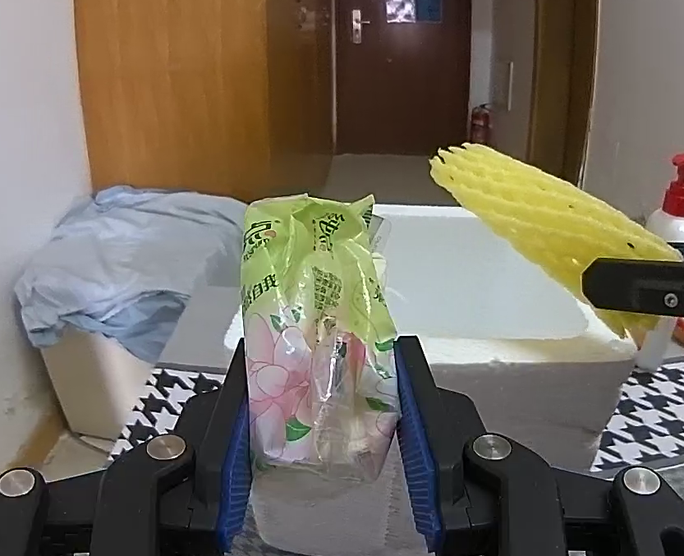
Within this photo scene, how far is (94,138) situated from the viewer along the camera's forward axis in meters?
1.377

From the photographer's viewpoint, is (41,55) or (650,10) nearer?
(41,55)

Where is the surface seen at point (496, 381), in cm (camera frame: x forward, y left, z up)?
(19.5, -6.2, -4.3)

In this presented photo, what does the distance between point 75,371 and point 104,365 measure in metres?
0.108

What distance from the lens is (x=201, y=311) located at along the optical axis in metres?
0.527

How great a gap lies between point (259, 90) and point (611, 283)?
1283 millimetres

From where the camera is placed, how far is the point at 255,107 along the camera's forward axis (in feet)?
4.328

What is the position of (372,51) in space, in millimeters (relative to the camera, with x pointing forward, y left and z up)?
(3525, -238, 1693)

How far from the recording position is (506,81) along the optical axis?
314.1 centimetres

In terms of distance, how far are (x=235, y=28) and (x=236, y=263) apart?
0.632 m

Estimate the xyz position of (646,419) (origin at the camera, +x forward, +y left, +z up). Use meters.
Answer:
(0.361, -0.256, -0.126)

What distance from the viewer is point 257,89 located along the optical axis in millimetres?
1294

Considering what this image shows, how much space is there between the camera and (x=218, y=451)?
83 mm

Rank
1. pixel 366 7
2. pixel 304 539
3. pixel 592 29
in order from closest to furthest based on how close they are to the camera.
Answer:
pixel 304 539 < pixel 592 29 < pixel 366 7

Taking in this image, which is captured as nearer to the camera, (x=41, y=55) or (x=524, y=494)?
(x=524, y=494)

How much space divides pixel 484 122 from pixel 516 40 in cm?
80.6

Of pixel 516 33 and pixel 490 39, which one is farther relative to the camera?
pixel 490 39

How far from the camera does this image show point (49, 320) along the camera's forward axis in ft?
3.374

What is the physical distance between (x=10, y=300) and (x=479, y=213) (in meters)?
1.236

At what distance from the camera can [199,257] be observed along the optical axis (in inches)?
45.50

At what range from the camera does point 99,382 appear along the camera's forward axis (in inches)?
44.83

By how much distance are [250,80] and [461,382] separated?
1265 mm

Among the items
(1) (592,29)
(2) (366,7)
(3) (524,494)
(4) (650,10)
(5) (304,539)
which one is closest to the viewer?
(3) (524,494)
